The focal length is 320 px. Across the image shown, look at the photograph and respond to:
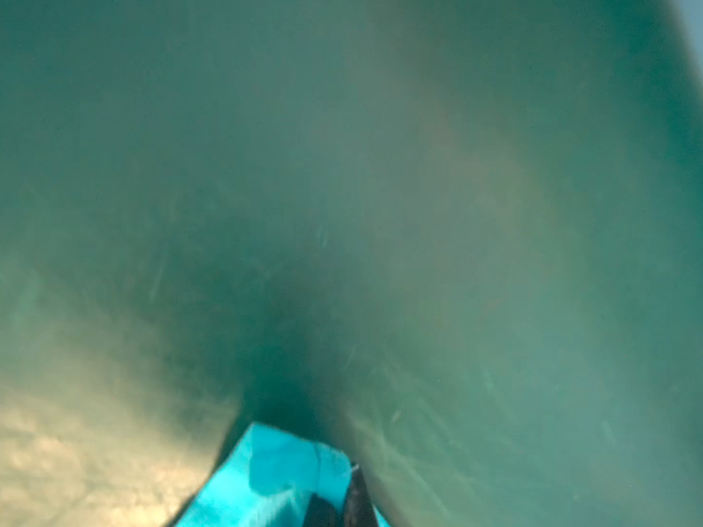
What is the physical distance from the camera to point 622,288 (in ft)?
0.519

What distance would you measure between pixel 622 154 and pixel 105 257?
20.2 centimetres

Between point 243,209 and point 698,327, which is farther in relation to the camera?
point 698,327

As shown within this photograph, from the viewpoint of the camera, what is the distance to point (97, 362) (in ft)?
0.288

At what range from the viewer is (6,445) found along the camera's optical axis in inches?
3.25

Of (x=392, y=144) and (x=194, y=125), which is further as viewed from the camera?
(x=392, y=144)

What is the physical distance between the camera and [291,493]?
4.06 inches

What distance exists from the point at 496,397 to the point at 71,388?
151mm

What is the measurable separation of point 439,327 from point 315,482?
0.218ft

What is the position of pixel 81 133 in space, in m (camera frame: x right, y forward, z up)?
(-0.070, 0.082, 0.032)

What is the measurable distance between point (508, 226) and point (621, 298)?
7.7 centimetres

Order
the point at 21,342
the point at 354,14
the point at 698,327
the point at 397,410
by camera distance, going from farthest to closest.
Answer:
the point at 698,327, the point at 397,410, the point at 354,14, the point at 21,342

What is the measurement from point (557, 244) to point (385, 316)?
84 millimetres

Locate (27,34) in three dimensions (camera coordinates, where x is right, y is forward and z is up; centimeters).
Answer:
(-7.9, 7.7, 5.2)

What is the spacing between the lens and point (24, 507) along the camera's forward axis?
0.085 meters

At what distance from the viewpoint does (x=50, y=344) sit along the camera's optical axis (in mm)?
84

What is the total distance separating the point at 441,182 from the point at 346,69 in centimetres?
4.8

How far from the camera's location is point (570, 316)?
0.149 meters

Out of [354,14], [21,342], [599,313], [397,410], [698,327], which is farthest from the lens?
[698,327]

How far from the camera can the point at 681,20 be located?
147 mm

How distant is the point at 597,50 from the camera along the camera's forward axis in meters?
0.137

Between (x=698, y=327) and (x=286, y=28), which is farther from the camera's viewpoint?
(x=698, y=327)

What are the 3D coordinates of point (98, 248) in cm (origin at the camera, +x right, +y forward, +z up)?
(-6.9, 8.5, 0.4)
